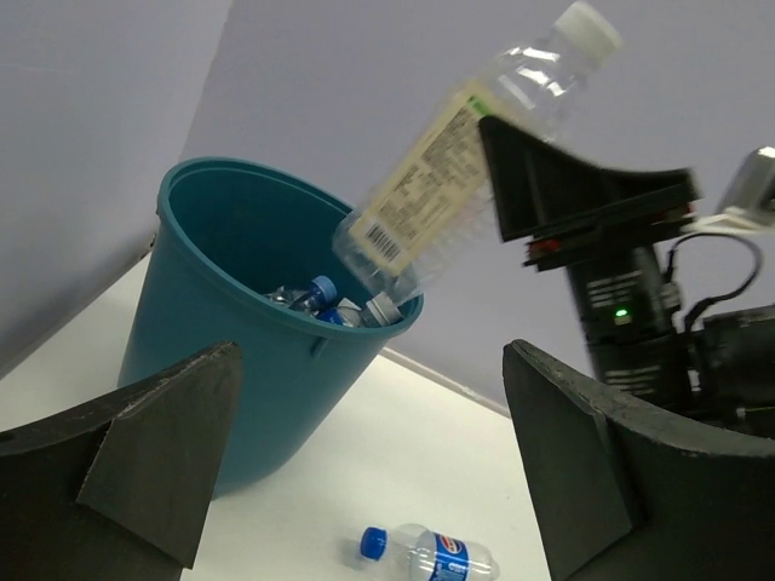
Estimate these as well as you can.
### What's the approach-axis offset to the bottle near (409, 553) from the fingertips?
Around 21 mm forward.

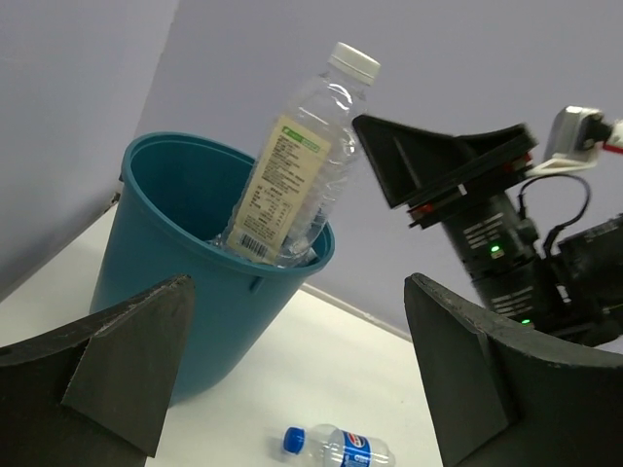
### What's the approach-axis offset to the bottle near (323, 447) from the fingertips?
Around 20 mm forward.

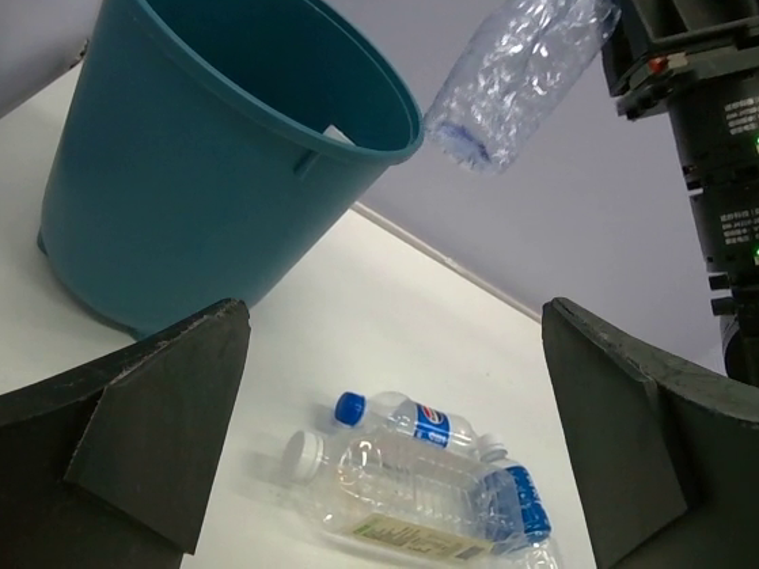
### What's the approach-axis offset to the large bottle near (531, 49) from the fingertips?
Around 185 mm forward.

